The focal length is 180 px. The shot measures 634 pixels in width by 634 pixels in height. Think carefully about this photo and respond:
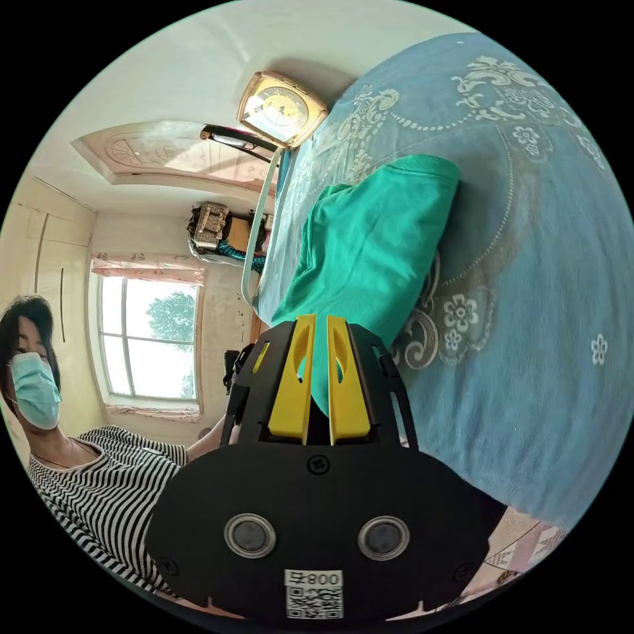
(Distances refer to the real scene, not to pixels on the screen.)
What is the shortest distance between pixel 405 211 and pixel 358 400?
20.4 centimetres

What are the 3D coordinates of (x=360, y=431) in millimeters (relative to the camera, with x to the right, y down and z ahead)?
(16, 39, 59)

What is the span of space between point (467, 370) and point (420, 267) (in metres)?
0.110

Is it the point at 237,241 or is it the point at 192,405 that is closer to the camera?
the point at 237,241

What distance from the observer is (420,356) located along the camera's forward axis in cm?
17.8

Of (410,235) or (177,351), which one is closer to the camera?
(410,235)

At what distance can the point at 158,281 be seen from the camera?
2.068 meters

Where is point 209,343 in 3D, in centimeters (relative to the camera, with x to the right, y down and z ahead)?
(-173.9, 34.1, 271.7)

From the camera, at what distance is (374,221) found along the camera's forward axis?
21.1 centimetres

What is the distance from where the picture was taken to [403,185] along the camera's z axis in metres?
0.172

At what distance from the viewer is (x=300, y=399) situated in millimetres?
70

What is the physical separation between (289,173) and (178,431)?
4.282m

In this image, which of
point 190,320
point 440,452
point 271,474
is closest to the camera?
point 271,474

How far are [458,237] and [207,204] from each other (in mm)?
2323

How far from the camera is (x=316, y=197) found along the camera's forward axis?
451 mm

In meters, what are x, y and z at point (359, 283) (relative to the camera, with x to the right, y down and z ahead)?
(0.058, -0.051, 0.236)

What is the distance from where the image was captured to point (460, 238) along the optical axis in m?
0.146

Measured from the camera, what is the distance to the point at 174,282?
7.600ft

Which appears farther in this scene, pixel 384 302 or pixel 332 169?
pixel 332 169

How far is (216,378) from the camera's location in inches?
114.18

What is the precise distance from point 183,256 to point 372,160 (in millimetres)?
2851

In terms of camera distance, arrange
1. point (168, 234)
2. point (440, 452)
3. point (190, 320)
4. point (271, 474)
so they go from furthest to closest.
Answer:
point (190, 320) → point (168, 234) → point (440, 452) → point (271, 474)

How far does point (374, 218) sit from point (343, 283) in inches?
3.98
